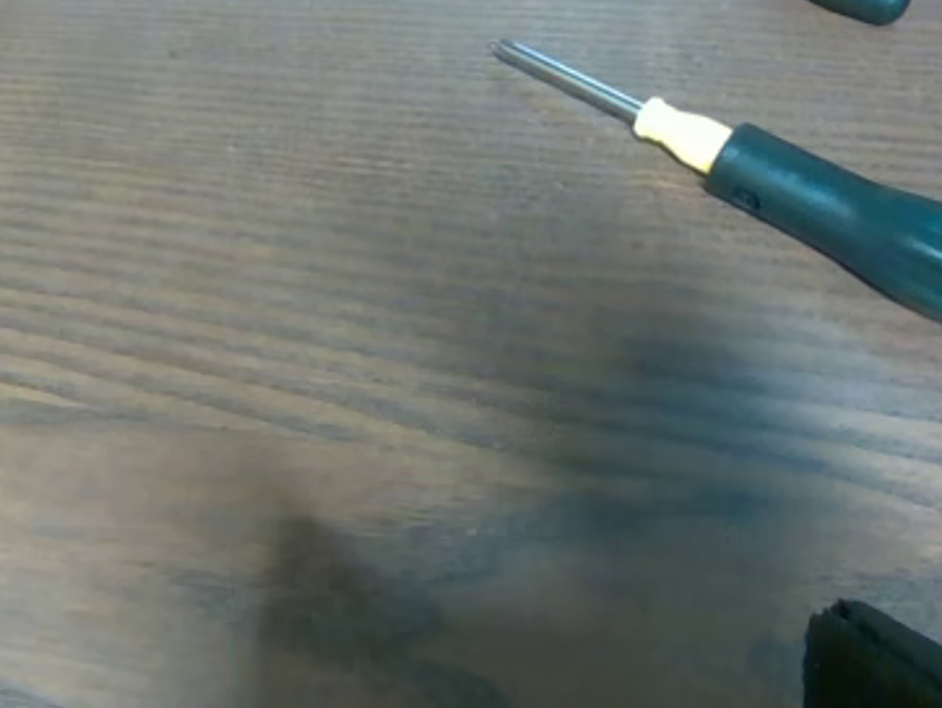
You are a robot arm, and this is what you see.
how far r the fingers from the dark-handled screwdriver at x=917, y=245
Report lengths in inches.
Approximately 6.0 inches.

